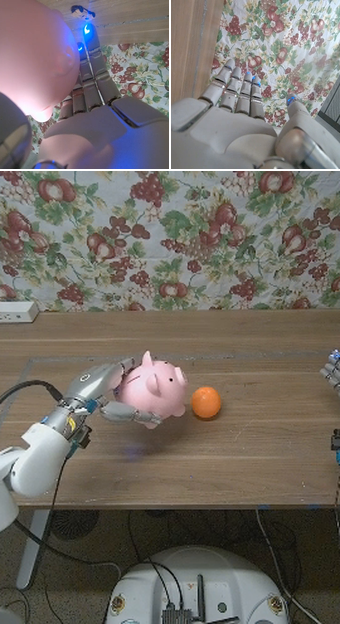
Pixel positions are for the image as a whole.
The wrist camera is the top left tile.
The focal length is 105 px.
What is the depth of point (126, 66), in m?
0.567
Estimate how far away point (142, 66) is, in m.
0.537
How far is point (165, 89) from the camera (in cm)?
50.3
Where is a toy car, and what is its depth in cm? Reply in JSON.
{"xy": [82, 10], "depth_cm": 26.0}
